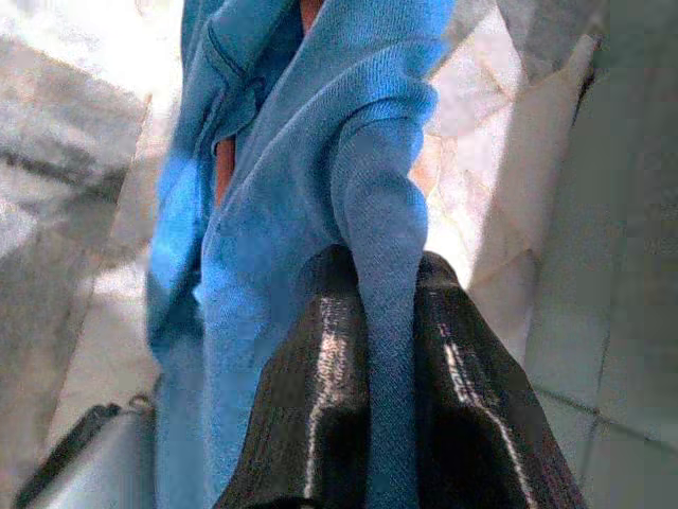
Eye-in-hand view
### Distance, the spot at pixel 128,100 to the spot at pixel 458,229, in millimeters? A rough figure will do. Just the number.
558

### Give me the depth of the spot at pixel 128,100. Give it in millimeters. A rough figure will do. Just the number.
622

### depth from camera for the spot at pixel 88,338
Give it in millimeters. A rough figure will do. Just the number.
597

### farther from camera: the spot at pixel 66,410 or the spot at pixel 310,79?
spot at pixel 66,410

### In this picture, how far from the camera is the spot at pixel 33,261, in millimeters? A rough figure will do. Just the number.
583

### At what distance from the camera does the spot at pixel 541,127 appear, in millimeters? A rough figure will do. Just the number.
787

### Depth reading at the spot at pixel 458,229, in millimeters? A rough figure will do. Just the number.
745

